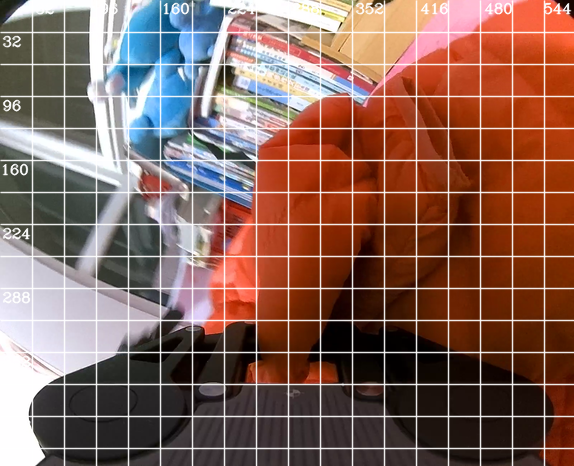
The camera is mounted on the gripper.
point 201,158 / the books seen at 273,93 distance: 18.8 cm
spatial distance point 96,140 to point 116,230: 34.5 cm
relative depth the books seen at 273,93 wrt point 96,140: -31.6 cm
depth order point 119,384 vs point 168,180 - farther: point 168,180
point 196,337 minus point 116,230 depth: -70.8 cm
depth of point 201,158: 48.3 cm
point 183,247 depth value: 70.8 cm
